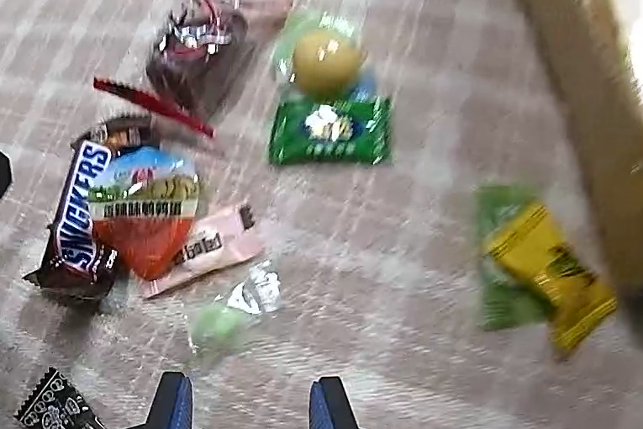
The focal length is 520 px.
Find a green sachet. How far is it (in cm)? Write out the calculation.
Location: (347, 128)
Edge pixels: (271, 131), (388, 131)
Size in pixels = 388 - 271 = 117 px
True size: about 4.4 cm
Distance from the camera = focal length * true size / size in pixels = 520 * 4.4 / 117 = 19.6 cm
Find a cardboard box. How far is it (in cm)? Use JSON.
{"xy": [608, 135], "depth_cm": 11.6}
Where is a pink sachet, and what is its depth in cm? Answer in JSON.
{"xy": [225, 238], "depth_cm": 18.9}
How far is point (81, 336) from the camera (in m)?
0.20
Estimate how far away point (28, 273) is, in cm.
20.1
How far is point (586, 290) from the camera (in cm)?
13.6
